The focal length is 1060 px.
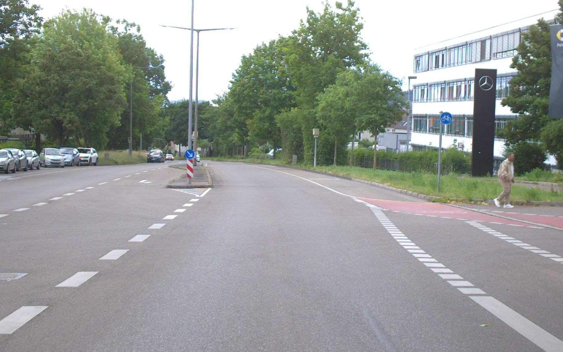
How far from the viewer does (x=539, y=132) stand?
6038cm

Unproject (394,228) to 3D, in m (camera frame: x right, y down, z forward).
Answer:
(2.29, 1.05, 21.33)

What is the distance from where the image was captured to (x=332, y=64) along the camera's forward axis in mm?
79537

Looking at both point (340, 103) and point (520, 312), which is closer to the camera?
point (520, 312)

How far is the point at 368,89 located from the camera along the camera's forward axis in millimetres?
59784

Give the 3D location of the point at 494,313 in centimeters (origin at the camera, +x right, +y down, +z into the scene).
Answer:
(199, 128, 990)

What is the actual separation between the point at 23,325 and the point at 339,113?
59.4 m

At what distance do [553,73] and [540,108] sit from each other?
245 cm

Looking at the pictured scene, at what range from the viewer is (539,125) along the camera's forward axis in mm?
57883

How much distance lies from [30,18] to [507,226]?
4089 cm

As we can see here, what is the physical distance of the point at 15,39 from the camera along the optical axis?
183ft

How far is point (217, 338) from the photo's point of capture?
27.9 ft

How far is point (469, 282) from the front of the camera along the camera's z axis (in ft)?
40.3

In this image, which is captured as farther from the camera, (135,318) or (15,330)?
(135,318)

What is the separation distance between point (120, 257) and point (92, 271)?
5.64 ft

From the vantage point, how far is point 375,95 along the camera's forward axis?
58.6 m

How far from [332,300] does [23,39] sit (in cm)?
4783

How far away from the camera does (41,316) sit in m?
9.47

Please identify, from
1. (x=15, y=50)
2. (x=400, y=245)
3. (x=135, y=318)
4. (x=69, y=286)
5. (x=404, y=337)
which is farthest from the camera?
(x=15, y=50)

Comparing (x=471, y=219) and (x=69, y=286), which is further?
(x=471, y=219)

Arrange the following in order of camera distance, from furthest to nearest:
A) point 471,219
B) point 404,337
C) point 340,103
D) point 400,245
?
point 340,103, point 471,219, point 400,245, point 404,337

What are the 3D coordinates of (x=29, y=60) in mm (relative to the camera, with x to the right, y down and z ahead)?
(-13655, -6227, 57049)

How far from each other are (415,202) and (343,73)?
4809 cm
